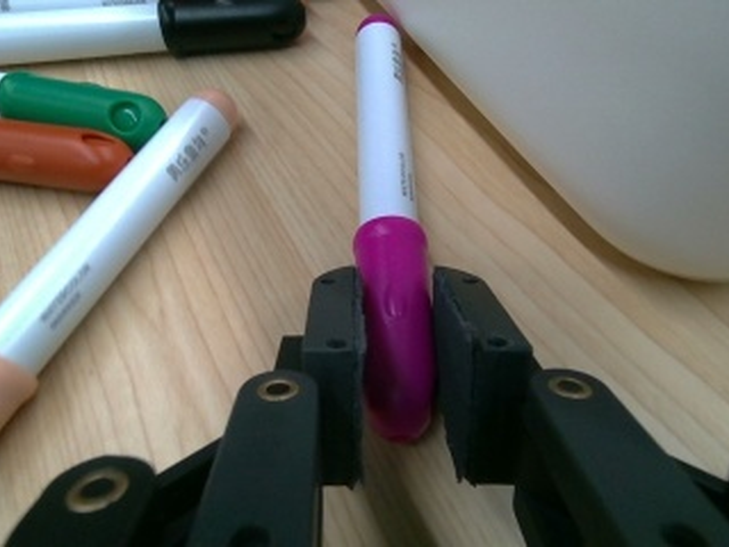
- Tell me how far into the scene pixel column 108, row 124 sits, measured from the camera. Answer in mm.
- Roughly 131 millimeters.
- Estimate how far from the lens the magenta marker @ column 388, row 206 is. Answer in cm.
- I'd estimate 10.1 centimeters.
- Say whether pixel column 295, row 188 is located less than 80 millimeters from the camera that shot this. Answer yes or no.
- No.
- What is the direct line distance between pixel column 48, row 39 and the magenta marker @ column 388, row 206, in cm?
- Best guess: 13.4 centimeters.
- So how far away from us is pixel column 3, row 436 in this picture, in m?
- Approximately 0.100 meters.
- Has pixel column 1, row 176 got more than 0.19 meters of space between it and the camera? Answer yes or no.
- No.
